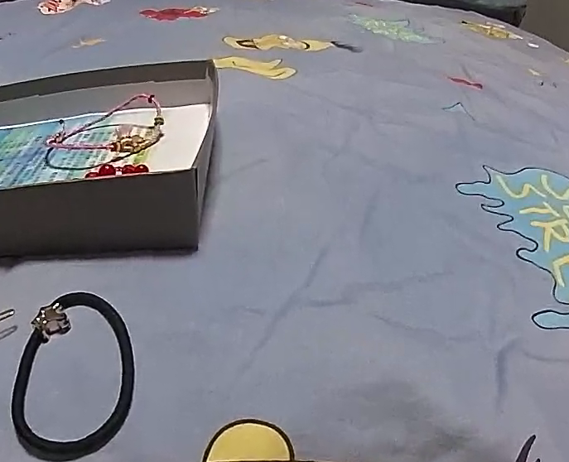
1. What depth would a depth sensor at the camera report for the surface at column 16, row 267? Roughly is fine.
194 mm
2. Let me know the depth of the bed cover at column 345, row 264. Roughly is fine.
211 mm
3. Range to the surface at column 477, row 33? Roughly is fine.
818 mm
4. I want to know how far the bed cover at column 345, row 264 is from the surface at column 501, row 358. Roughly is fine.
74 mm
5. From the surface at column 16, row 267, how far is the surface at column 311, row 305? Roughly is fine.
123 mm
